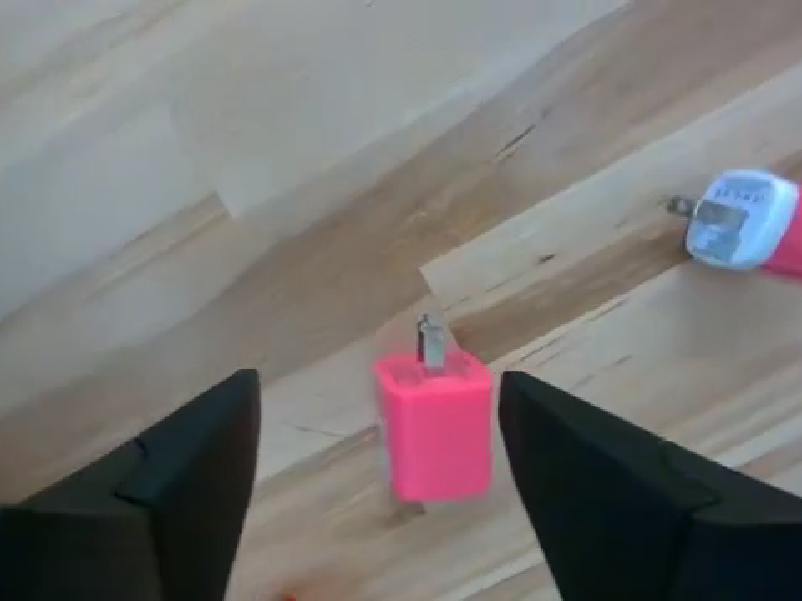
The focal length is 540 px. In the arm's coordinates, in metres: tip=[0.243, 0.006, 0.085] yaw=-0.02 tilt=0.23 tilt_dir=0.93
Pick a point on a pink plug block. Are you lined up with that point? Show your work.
Pink plug block: pixel (436, 424)
Going straight down, the gripper lands at: (323, 321)
Error right in the image ≈ 0.031 m
Error up in the image ≈ -0.027 m
Image right, in the arm's axes = (cos(yaw), sin(yaw)) = (cos(-0.02), sin(-0.02)) = (1.000, -0.020)
Image up, in the arm's axes = (-sin(yaw), cos(yaw)) = (0.020, 1.000)
Move = error right · image right + error up · image up = 0.031 · (1.000, -0.020) + (-0.027) · (0.020, 1.000) = (0.030, -0.028) m
Goal = tip + move = (0.243, 0.006) + (0.030, -0.028) = (0.273, -0.022) m
Length of the move = √(0.030² + (-0.028)²) = 0.041 m
Lined up (within 0.02 m)? 0.041 ≥ 0.02, so no
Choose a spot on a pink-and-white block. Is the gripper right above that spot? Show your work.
Pink-and-white block: pixel (767, 226)
Going straight down, the gripper lands at: (323, 321)
Error right in the image ≈ 0.129 m
Error up in the image ≈ 0.034 m
Image right, in the arm's axes = (cos(yaw), sin(yaw)) = (cos(-0.02), sin(-0.02)) = (1.000, -0.020)
Image up, in the arm's axes = (-sin(yaw), cos(yaw)) = (0.020, 1.000)
Move = error right · image right + error up · image up = 0.129 · (1.000, -0.020) + 0.034 · (0.020, 1.000) = (0.130, 0.031) m
Goal = tip + move = (0.243, 0.006) + (0.130, 0.031) = (0.373, 0.037) m
Length of the move = √(0.130² + 0.031²) = 0.134 m
Lined up (within 0.02 m)? 0.134 ≥ 0.02, so no
